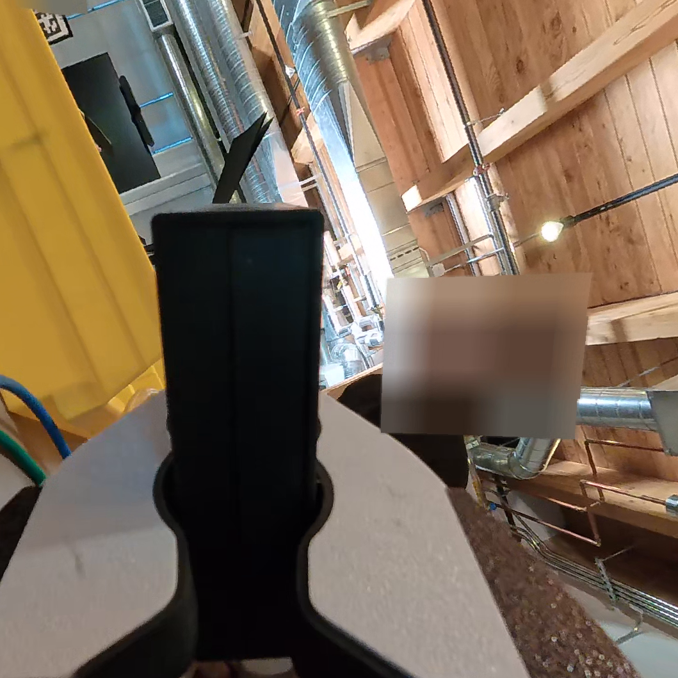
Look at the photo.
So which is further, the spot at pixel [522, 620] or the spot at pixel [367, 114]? the spot at pixel [367, 114]
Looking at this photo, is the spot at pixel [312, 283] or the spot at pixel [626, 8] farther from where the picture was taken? the spot at pixel [626, 8]
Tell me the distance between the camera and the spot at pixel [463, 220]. 4.56 m
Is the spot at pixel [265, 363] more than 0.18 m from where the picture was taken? no
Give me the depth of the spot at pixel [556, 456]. 4.49 m
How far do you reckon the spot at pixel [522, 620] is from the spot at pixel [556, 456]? 4.83 m
